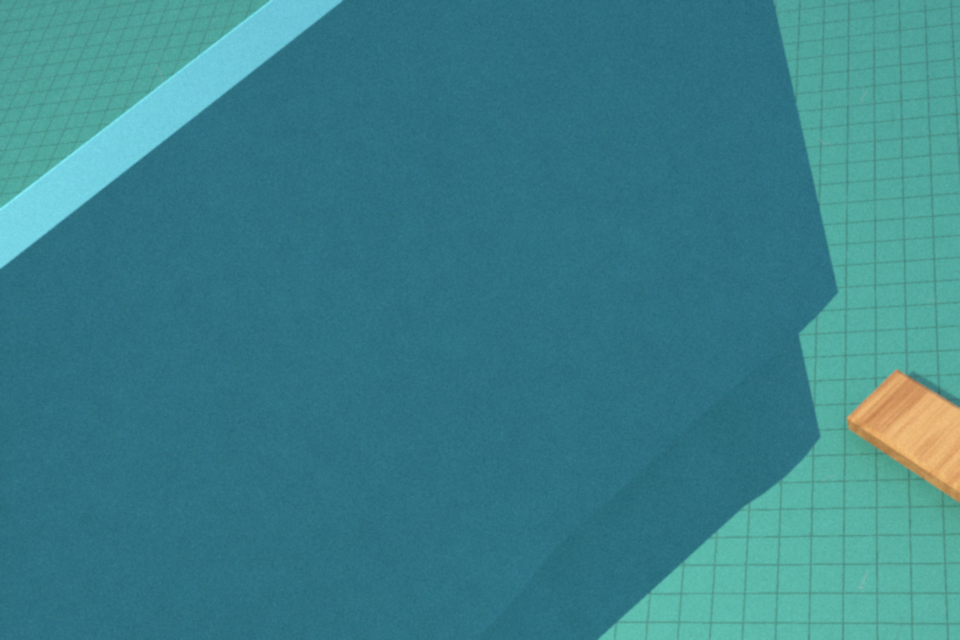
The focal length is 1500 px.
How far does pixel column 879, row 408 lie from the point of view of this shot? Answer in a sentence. Relative to the camera, pixel column 879, row 408 sits at a depth of 23.3in.
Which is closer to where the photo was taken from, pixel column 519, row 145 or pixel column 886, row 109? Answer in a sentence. For pixel column 519, row 145 versus pixel column 886, row 109, closer to the camera is pixel column 519, row 145.
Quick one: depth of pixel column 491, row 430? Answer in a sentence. The camera sees pixel column 491, row 430 at a depth of 11.9in.
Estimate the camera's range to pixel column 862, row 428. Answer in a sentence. The estimated depth of pixel column 862, row 428 from the camera is 23.2in.
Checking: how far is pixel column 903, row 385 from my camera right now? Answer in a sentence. The camera depth at pixel column 903, row 385 is 23.4in.
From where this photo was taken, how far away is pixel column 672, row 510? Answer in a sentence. From where the picture was taken, pixel column 672, row 510 is about 15.7in away.
